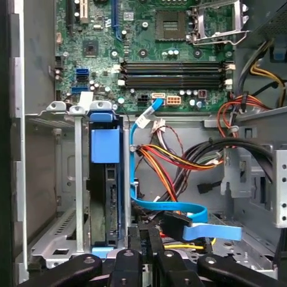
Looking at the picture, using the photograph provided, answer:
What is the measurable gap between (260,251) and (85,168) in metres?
0.19

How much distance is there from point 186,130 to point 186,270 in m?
0.26

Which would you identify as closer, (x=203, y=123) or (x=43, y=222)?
(x=43, y=222)

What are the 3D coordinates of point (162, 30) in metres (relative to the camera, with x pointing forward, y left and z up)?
(0.327, -0.026, 0.155)

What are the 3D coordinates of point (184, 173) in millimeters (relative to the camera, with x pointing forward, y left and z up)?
(283, -48, -36)

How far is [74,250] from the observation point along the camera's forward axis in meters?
0.19

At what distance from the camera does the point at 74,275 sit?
92 millimetres

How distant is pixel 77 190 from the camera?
184mm

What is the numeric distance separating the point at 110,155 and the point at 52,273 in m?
0.10

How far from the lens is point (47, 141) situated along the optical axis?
0.30 m

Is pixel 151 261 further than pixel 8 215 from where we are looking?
No

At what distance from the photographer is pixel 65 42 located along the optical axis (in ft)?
1.04

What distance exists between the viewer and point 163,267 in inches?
3.86

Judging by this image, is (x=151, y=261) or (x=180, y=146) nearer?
(x=151, y=261)

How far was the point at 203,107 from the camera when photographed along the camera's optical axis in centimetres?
33.2

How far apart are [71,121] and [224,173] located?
0.618 ft

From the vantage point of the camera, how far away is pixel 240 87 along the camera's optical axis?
326 mm
